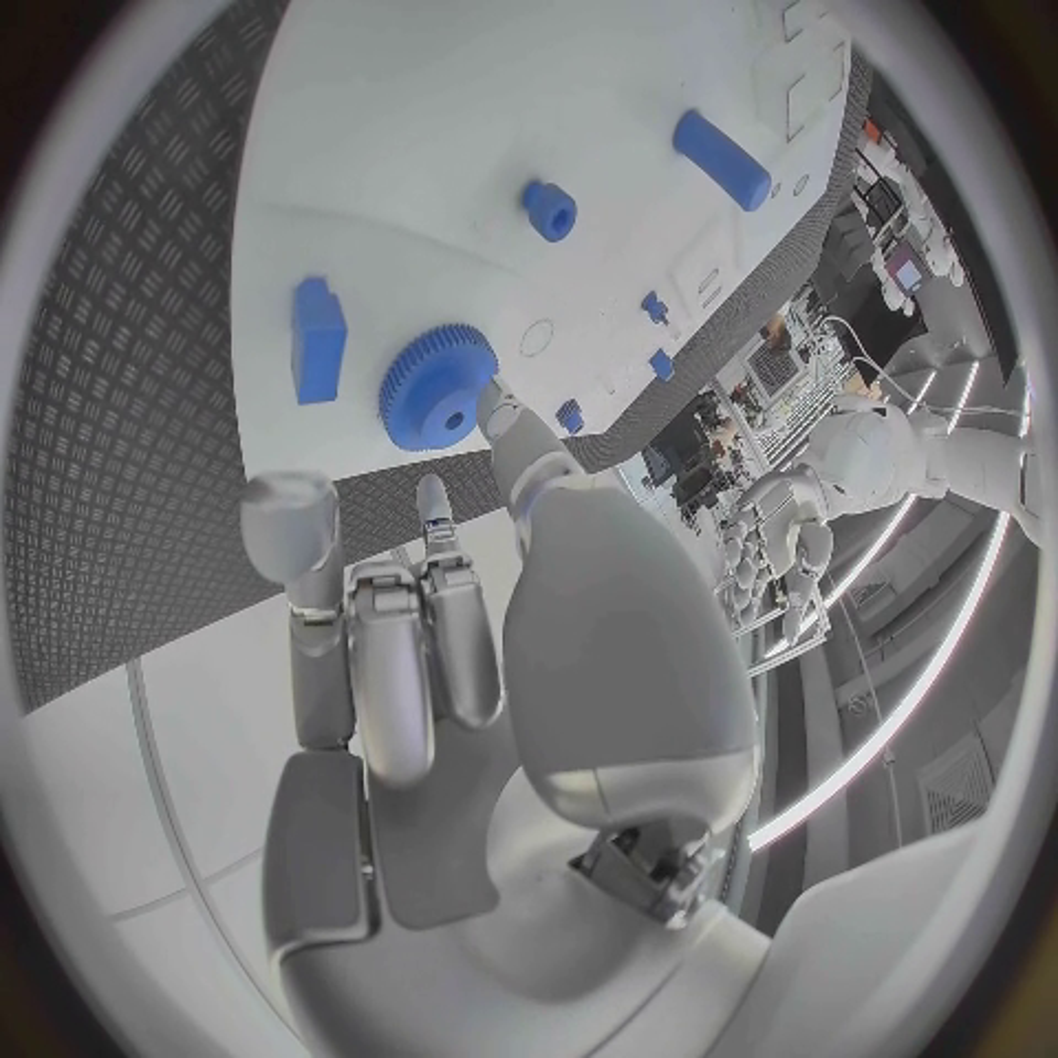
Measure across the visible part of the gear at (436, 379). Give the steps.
True size: about 5.4 cm
Edges: (409, 449), (459, 325)
Size in the image = sqrt((459 - 409)^2 + (449 - 325)^2) = 134 px
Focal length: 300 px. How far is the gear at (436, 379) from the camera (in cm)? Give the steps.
Depth = focal length * true size / size in the image = 300 * 5.4 / 134 = 12.1 cm
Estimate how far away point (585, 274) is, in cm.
13.3
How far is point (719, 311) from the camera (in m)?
0.278
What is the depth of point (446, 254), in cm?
8.6
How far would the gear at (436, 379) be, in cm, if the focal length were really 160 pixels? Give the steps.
Depth = focal length * true size / size in the image = 160 * 5.4 / 134 = 6.4 cm
